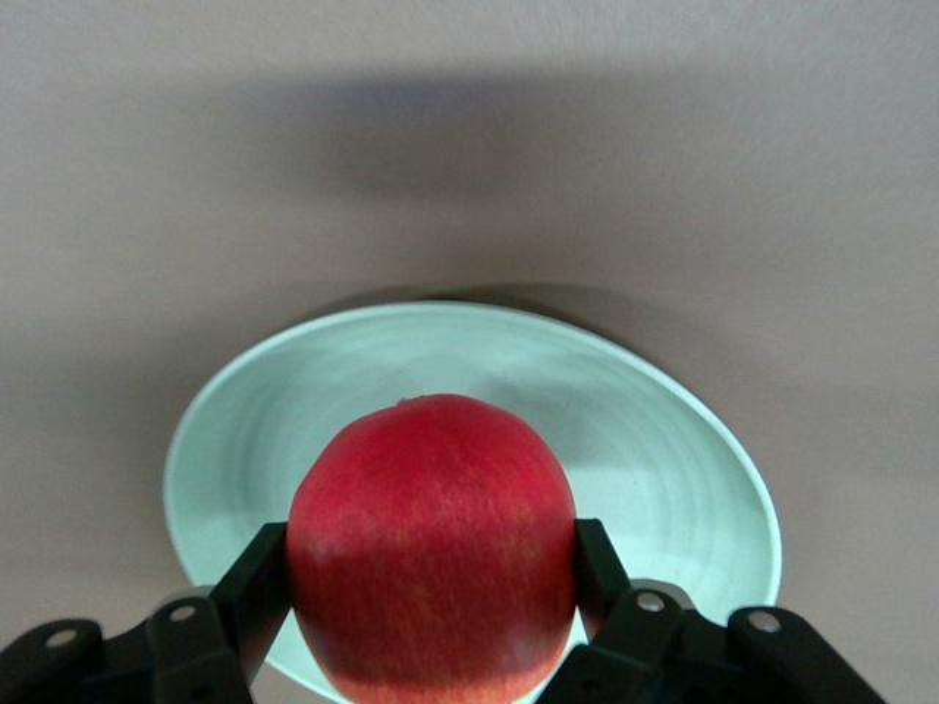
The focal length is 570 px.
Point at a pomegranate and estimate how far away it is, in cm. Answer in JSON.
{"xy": [433, 543], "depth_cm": 11.8}
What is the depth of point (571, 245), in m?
0.17
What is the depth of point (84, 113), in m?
0.17
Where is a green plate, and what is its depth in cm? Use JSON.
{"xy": [660, 442], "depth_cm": 19.0}
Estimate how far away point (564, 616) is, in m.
0.13
